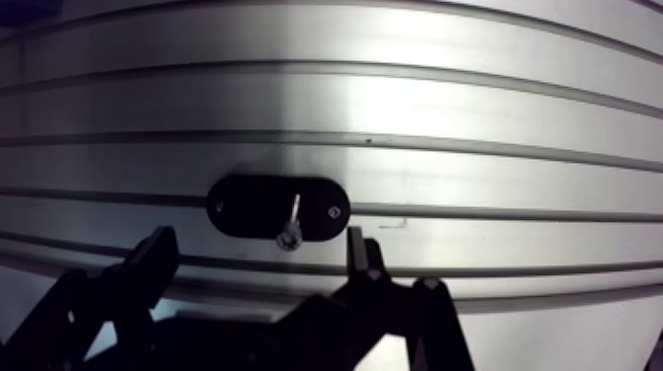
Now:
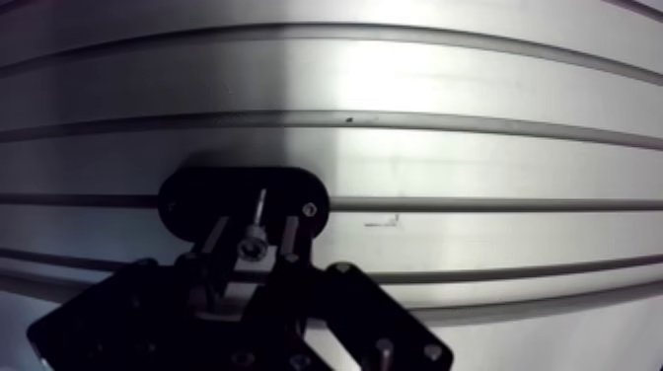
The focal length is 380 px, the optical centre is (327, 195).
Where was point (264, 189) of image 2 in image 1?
[298, 195]
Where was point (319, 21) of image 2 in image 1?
[345, 59]
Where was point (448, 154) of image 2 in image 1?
[449, 170]
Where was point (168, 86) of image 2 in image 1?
[218, 107]
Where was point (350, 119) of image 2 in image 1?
[369, 140]
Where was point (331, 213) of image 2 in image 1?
[352, 216]
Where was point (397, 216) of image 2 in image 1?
[405, 220]
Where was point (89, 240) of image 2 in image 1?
[140, 234]
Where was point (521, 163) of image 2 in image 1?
[511, 179]
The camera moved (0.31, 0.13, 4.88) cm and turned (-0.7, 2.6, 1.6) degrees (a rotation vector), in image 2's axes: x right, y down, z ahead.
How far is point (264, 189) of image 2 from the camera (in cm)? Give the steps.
In image 1: (298, 195)
Lens distortion: small
Without the rotation = (298, 195) rotated by (0.7, -2.6, -1.6) degrees = (281, 191)
Disparity in x = 281 - 264 = 17 px
Pixels from centre = 281 - 327 = -46 px
Depth = (focal length * move right - pixels from centre * move ahead) / disparity = (380 * 0.31 - (-46) * 4.88) / 17 = (117.8 - (-224.48)) / 17 = 342.28 / 17 = 20.1 cm
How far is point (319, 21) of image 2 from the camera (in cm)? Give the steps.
In image 1: (345, 59)
Lens distortion: too large to triangulate
Depth: about 19.1 cm
